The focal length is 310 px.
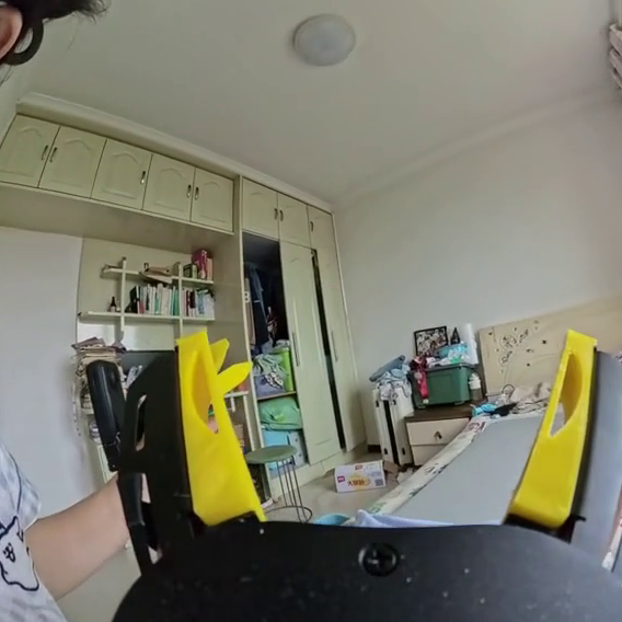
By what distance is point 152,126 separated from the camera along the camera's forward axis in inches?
102.09

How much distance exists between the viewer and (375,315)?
390.9 centimetres

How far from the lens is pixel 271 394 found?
3194 millimetres

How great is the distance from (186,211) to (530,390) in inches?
143.09

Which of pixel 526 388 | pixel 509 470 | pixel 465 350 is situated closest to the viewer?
pixel 509 470

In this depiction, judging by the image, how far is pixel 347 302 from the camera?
166.82 inches

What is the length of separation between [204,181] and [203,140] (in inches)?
17.11

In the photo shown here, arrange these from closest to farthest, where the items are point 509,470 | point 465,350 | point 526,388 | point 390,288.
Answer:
1. point 509,470
2. point 526,388
3. point 465,350
4. point 390,288

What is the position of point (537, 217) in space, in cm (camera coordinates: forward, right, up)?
(254.3, 229.6, 102.3)

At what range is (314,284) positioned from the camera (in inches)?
155.30

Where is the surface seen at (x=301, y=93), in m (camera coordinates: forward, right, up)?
(2.530, -0.191, 2.017)

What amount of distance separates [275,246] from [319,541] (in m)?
3.774

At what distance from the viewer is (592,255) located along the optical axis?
6.921 feet

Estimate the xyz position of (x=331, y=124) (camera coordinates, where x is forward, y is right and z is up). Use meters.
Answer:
(2.952, 0.125, 1.963)

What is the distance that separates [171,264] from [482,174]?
3715mm

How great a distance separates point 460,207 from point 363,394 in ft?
8.628

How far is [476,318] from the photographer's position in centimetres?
295.0

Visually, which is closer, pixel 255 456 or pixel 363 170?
pixel 255 456

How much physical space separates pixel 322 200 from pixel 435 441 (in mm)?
3536

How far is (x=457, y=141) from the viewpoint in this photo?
10.503 ft

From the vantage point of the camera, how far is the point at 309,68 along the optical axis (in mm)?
2248

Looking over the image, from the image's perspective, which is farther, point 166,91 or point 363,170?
point 363,170
